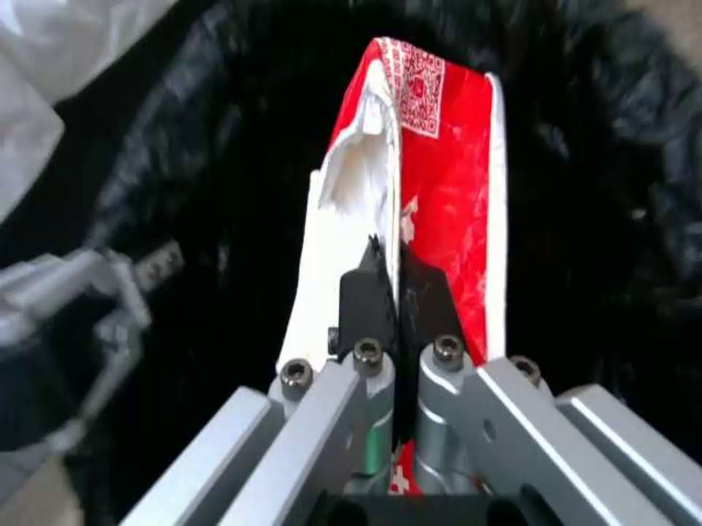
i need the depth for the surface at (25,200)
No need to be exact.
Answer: Around 41 cm
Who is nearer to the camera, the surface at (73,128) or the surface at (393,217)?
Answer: The surface at (393,217)
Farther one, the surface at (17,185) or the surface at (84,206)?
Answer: The surface at (84,206)
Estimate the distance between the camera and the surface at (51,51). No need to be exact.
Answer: Around 39 cm
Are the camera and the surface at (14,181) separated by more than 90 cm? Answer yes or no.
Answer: No
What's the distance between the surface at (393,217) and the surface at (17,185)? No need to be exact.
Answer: Around 48 cm
